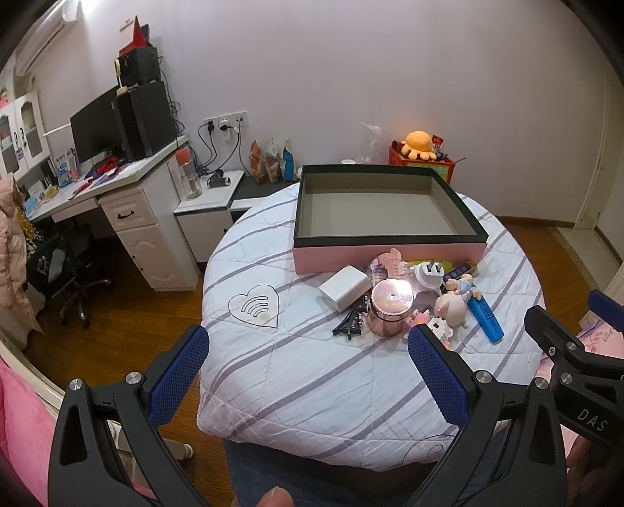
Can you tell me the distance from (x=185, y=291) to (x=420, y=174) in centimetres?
130.4

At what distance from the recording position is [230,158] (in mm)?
1266

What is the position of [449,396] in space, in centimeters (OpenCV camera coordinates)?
(5.1, 5.0, 6.4)

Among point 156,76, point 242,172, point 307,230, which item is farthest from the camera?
point 242,172

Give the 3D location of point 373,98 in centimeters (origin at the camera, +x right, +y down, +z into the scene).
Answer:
(35.4, -83.0, 102.8)

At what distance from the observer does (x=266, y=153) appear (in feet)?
3.72

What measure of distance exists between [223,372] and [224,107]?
129.9 centimetres

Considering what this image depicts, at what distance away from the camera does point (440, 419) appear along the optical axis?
0.17m

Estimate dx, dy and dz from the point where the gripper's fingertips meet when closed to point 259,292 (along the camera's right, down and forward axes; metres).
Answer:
(-0.060, 0.011, 0.174)

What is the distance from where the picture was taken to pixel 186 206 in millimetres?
1076

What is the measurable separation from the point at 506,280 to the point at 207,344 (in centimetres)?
40.2

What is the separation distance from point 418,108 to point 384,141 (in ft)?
0.96

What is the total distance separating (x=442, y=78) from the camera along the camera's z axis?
890 mm

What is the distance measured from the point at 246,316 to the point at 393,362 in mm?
177

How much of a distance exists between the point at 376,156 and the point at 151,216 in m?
1.16

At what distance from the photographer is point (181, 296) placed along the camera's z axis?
1232mm

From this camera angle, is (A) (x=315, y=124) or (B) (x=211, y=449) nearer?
(B) (x=211, y=449)

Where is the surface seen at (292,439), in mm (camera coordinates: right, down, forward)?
(-14, 176, 182)

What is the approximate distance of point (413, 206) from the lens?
43.4cm

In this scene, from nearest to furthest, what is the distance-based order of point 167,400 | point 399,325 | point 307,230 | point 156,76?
point 167,400
point 399,325
point 307,230
point 156,76

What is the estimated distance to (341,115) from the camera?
110.2 centimetres

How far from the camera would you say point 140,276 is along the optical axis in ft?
4.48

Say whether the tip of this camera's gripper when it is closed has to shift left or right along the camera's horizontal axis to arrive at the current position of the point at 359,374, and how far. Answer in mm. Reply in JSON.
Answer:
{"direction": "right", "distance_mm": 54}

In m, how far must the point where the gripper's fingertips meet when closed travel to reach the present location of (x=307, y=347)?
0.13

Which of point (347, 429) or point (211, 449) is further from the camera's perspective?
point (211, 449)

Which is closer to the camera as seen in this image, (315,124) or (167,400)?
(167,400)

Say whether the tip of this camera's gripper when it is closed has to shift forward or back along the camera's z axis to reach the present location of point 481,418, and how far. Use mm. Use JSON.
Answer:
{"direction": "back", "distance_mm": 87}
